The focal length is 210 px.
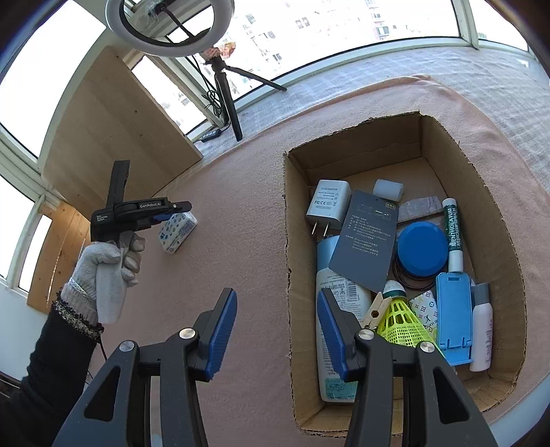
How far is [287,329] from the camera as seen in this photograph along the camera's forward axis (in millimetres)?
201

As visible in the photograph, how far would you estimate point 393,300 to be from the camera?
0.140 metres

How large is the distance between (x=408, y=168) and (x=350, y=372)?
226 mm

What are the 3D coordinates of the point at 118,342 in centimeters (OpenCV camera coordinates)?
(-36.7, 24.1, 35.0)

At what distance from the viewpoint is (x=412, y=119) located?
161 millimetres

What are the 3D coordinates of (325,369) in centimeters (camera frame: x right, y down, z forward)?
(3.8, 10.1, 13.9)

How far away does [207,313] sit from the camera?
0.092 meters

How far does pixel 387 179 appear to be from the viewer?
0.208m

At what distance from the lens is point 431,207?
6.67 inches

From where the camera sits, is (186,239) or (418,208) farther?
(186,239)

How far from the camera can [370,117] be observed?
267 millimetres

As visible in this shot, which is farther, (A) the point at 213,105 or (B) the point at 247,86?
(B) the point at 247,86

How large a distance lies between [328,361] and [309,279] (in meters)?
0.073

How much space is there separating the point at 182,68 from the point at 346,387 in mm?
628

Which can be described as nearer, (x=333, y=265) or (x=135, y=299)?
(x=333, y=265)

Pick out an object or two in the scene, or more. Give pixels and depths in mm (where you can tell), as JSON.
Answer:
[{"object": "white charger", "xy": [327, 203], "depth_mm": 203}, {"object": "ring light", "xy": [168, 27]}, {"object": "small white cap", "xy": [388, 189], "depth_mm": 189}, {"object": "blue round lid", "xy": [421, 248], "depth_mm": 150}, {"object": "black tripod", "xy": [228, 100], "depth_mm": 363}, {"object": "pack", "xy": [178, 231], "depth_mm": 344}]

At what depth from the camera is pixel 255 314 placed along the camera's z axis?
0.744ft

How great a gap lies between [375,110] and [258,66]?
1.162 ft
